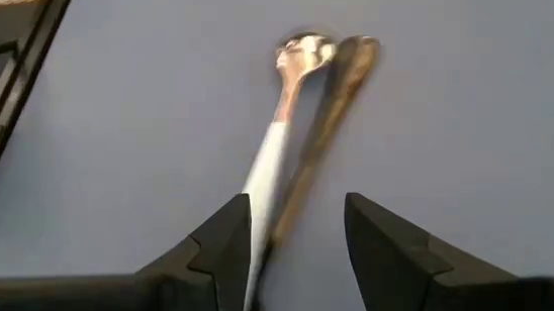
Prompt: From the camera, how far is the surface at (196,71), in inches?
Response: 7.1 inches

Prompt: Depth reading at the surface at (335,167), in inches?
Response: 5.9 inches

Prompt: Between the surface at (233,75) and the pale handle near (268,165), what's closest to the camera?
Response: The pale handle near (268,165)

Prompt: Tell me the depth offset from the surface at (374,191) to the surface at (101,163). Measure in inches.
Response: 0.9 inches

Prompt: depth check: the surface at (353,275) beyond the surface at (246,126)? True or false?
Response: False

Prompt: Please determine how far apart the pale handle near (268,165) and the surface at (233,75) are. Measure in inches.
Response: 2.4 inches

